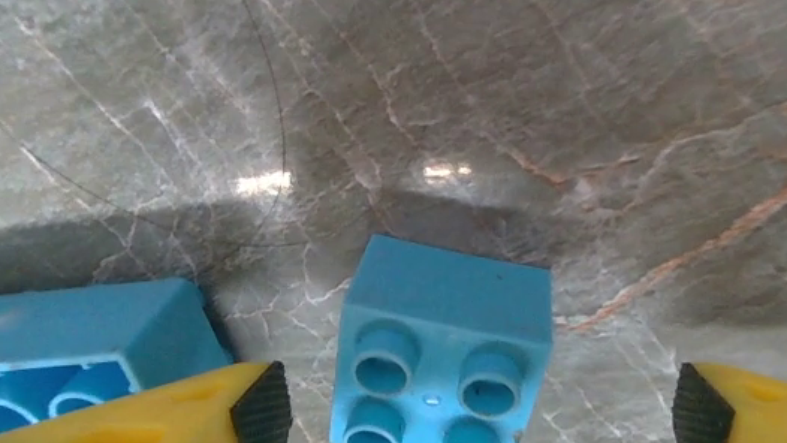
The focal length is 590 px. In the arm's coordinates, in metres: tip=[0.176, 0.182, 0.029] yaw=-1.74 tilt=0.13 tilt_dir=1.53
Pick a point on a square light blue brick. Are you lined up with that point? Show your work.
Square light blue brick: at (445, 376)
Spot straight below the gripper: (481, 388)
Offset right in the image ≈ -0.005 m
Offset up in the image ≈ 0.003 m
Image right, in the arm's axes = (cos(yaw), sin(yaw)) = (cos(-1.74), sin(-1.74)) = (-0.168, -0.986)
Image up, in the arm's axes = (-sin(yaw), cos(yaw)) = (0.986, -0.168)
Move = offset right × image right + offset up × image up = -0.005 × (-0.168, -0.986) + 0.003 × (0.986, -0.168) = (0.004, 0.004) m
New position = tip + move = (0.176, 0.182) + (0.004, 0.004) = (0.180, 0.186) m
Length of the move = √(0.004² + 0.004²) = 0.006 m
Lined up (within 0.02 m)? 0.006 < 0.02, so yes
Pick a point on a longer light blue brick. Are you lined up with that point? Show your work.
Longer light blue brick: at (89, 350)
Spot straight below the gripper: (481, 388)
Offset right in the image ≈ -0.060 m
Offset up in the image ≈ 0.008 m
Image right, in the arm's axes = (cos(yaw), sin(yaw)) = (cos(-1.74), sin(-1.74)) = (-0.168, -0.986)
Image up, in the arm's axes = (-sin(yaw), cos(yaw)) = (0.986, -0.168)
Move = offset right × image right + offset up × image up = -0.060 × (-0.168, -0.986) + 0.008 × (0.986, -0.168) = (0.018, 0.058) m
New position = tip + move = (0.176, 0.182) + (0.018, 0.058) = (0.194, 0.240) m
Length of the move = √(0.018² + 0.058²) = 0.061 m
Lined up (within 0.02 m)? 0.061 ≥ 0.02, so no
